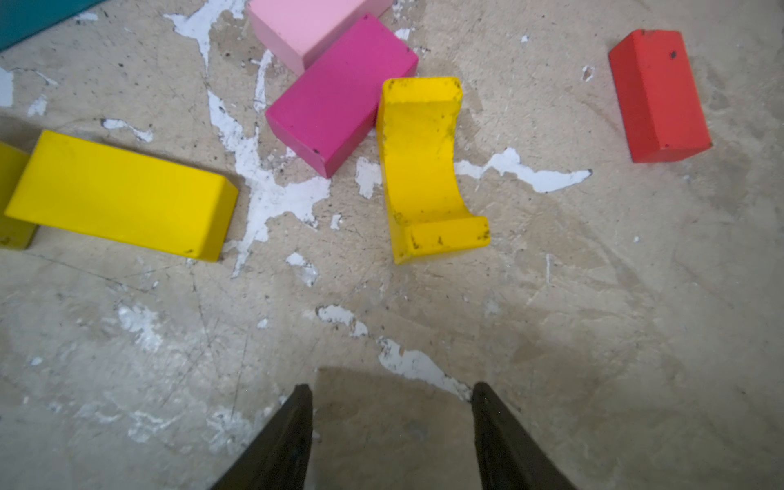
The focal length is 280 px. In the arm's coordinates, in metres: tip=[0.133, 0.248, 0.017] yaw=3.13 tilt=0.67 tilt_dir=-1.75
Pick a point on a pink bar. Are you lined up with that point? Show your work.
Pink bar: pixel (305, 25)
Spot straight below the gripper: (384, 389)
Offset right in the image ≈ -0.034 m
Offset up in the image ≈ 0.132 m
Image right, in the arm's axes = (cos(yaw), sin(yaw)) = (cos(3.13), sin(3.13)) = (-1.000, 0.012)
Image up, in the arm's axes = (-sin(yaw), cos(yaw)) = (-0.012, -1.000)
Move = offset right × image right + offset up × image up = -0.034 × (-1.000, 0.012) + 0.132 × (-0.012, -1.000) = (0.032, -0.132) m
Goal = tip + move = (0.133, 0.248) + (0.032, -0.132) = (0.165, 0.116) m
Distance to move = √(0.032² + (-0.132)²) = 0.136 m
Lined up (within 0.02 m)? 0.136 ≥ 0.02, so no
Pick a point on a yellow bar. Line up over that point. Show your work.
Yellow bar: pixel (119, 191)
Spot straight below the gripper: (384, 389)
Offset right in the image ≈ -0.088 m
Offset up in the image ≈ 0.064 m
Image right, in the arm's axes = (cos(yaw), sin(yaw)) = (cos(3.13), sin(3.13)) = (-1.000, 0.012)
Image up, in the arm's axes = (-sin(yaw), cos(yaw)) = (-0.012, -1.000)
Move = offset right × image right + offset up × image up = -0.088 × (-1.000, 0.012) + 0.064 × (-0.012, -1.000) = (0.087, -0.065) m
Goal = tip + move = (0.133, 0.248) + (0.087, -0.065) = (0.220, 0.183) m
Distance to move = √(0.087² + (-0.065)²) = 0.109 m
Lined up before the move (within 0.02 m)? 0.109 ≥ 0.02, so no
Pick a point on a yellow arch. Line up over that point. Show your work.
Yellow arch: pixel (424, 170)
Spot straight below the gripper: (384, 389)
Offset right in the image ≈ 0.015 m
Offset up in the image ≈ 0.079 m
Image right, in the arm's axes = (cos(yaw), sin(yaw)) = (cos(3.13), sin(3.13)) = (-1.000, 0.012)
Image up, in the arm's axes = (-sin(yaw), cos(yaw)) = (-0.012, -1.000)
Move = offset right × image right + offset up × image up = 0.015 × (-1.000, 0.012) + 0.079 × (-0.012, -1.000) = (-0.016, -0.079) m
Goal = tip + move = (0.133, 0.248) + (-0.016, -0.079) = (0.117, 0.169) m
Distance to move = √((-0.016)² + (-0.079)²) = 0.081 m
Lined up before the move (within 0.02 m)? 0.081 ≥ 0.02, so no
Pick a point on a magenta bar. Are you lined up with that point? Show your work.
Magenta bar: pixel (339, 97)
Spot straight below the gripper: (384, 389)
Offset right in the image ≈ -0.019 m
Offset up in the image ≈ 0.104 m
Image right, in the arm's axes = (cos(yaw), sin(yaw)) = (cos(3.13), sin(3.13)) = (-1.000, 0.012)
Image up, in the arm's axes = (-sin(yaw), cos(yaw)) = (-0.012, -1.000)
Move = offset right × image right + offset up × image up = -0.019 × (-1.000, 0.012) + 0.104 × (-0.012, -1.000) = (0.018, -0.104) m
Goal = tip + move = (0.133, 0.248) + (0.018, -0.104) = (0.151, 0.144) m
Distance to move = √(0.018² + (-0.104)²) = 0.106 m
Lined up (within 0.02 m)? 0.106 ≥ 0.02, so no
